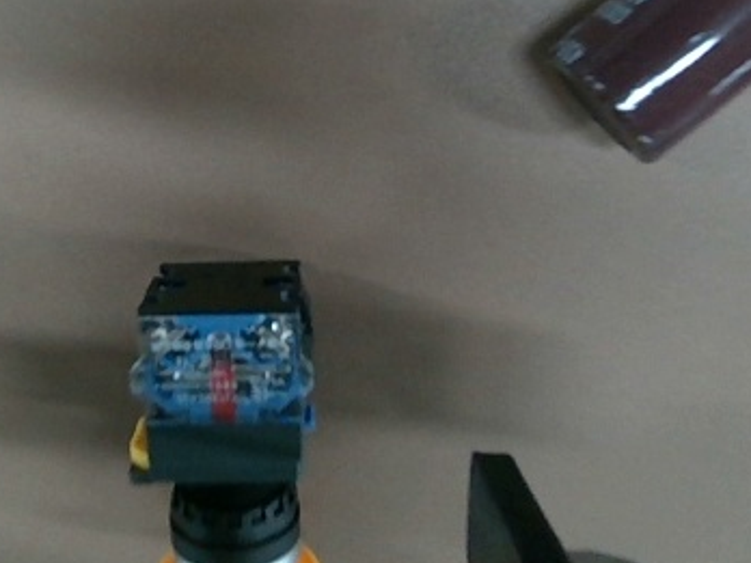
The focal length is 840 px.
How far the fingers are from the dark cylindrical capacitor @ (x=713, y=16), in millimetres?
Approximately 124 millimetres.
